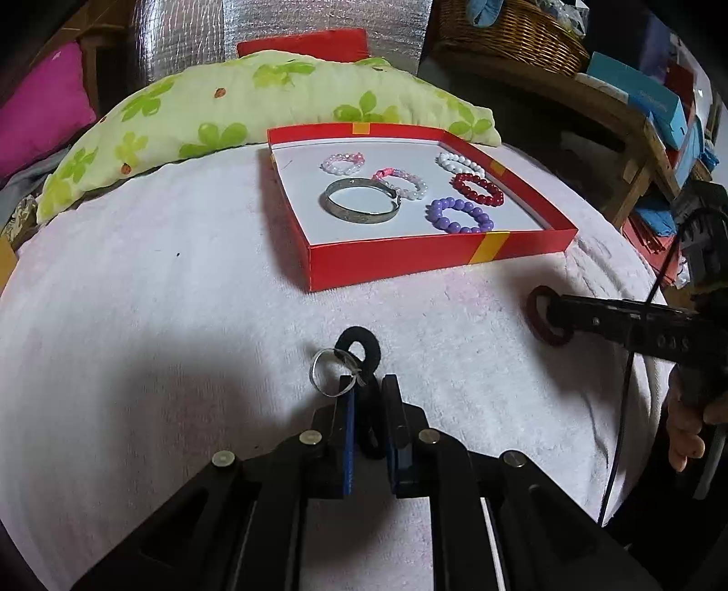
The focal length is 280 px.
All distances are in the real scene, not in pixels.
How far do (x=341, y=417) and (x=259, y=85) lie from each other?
1.437ft

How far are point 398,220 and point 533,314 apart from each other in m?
0.12

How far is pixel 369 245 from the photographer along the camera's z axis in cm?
14.3

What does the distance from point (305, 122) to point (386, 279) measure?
316 millimetres

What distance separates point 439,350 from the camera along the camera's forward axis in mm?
145

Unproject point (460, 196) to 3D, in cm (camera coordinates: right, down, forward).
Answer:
(9.8, -11.7, 25.4)

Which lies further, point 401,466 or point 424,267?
point 424,267

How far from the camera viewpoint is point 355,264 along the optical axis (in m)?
0.15

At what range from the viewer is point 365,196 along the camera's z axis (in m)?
0.22

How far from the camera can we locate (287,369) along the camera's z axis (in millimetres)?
130

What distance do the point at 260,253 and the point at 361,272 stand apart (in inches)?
2.92

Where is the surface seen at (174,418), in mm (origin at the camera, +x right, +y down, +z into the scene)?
(-91, 51, 104)

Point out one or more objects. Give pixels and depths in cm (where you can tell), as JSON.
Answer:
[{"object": "maroon tie", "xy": [538, 318]}, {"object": "red box", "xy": [432, 259], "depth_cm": 17.1}, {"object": "silver bangle", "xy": [361, 206]}, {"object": "silver ring", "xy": [328, 373]}, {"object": "green flowered pillow", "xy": [255, 108], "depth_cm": 29.2}, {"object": "black cord", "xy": [360, 348]}]

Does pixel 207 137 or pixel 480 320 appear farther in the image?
pixel 207 137

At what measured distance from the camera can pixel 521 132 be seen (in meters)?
0.75

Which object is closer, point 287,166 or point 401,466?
point 401,466

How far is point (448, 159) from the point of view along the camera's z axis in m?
0.33

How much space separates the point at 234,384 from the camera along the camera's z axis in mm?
120
